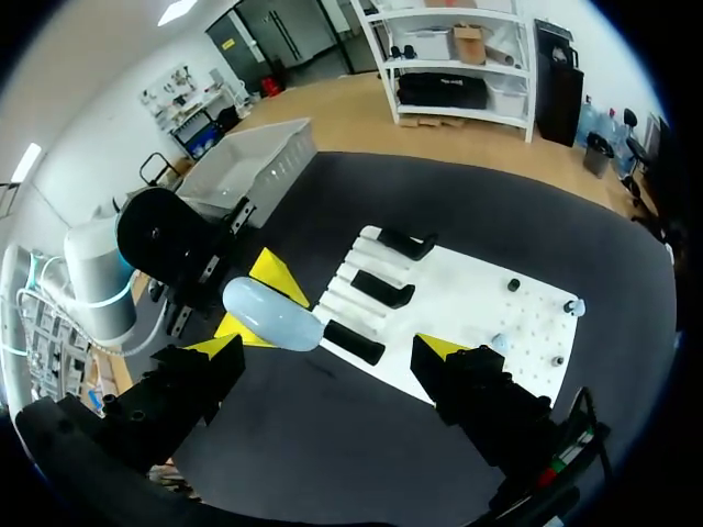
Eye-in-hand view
### camera to the spot at pixel x=343, y=87 distance pls
8 feet

### For my depth test, please say which of the spot at pixel x=219, y=120 and the case at x=268, y=312 is the farther object.
The spot at pixel x=219, y=120

### Between the spot at pixel x=259, y=86 and the spot at pixel x=350, y=116, what's closest to the camera?
The spot at pixel x=350, y=116

### Looking from the camera, how much further away is the spot at pixel x=287, y=115 than the spot at pixel x=324, y=448?
8 feet

### Could you estimate how far the spot at pixel x=385, y=226 is from the camera?
1 foot

### How far is it from the case at x=268, y=312 over to the spot at pixel x=219, y=120?
14 feet

